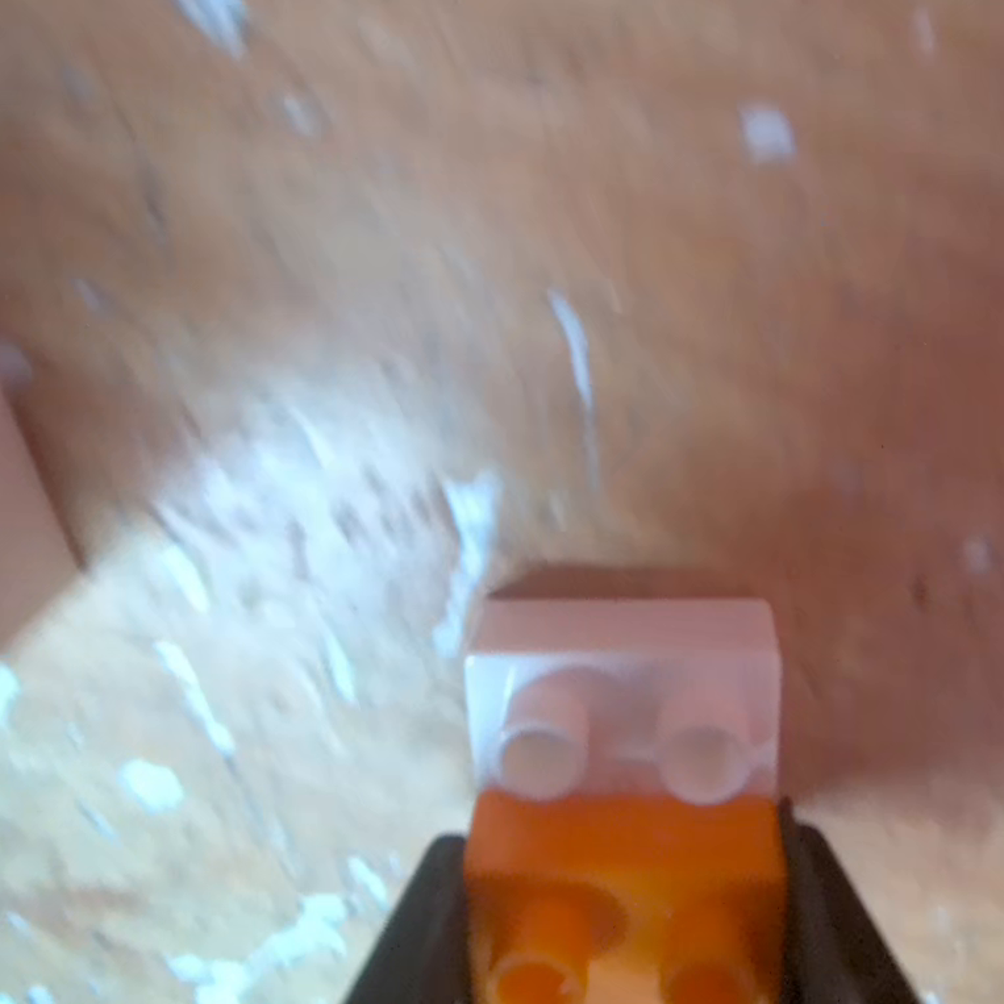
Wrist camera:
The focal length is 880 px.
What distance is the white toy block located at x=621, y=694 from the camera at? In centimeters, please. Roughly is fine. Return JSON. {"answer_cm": 9}
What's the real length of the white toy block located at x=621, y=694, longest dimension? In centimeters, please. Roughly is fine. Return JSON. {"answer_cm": 3}
